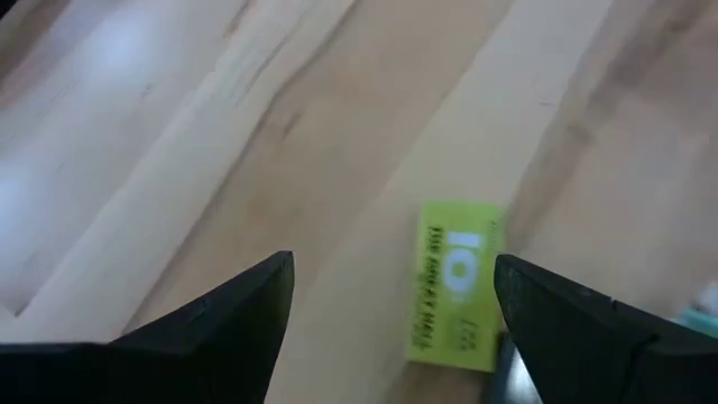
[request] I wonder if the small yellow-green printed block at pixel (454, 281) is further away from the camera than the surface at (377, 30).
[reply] no
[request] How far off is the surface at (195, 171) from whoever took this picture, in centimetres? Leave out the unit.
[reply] 15.1
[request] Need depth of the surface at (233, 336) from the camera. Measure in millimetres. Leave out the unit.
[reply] 69
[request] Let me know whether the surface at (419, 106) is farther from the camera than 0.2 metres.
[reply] no
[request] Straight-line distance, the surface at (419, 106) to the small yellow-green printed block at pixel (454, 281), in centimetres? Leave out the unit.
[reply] 6.9
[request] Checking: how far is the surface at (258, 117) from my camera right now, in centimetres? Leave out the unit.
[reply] 15.2
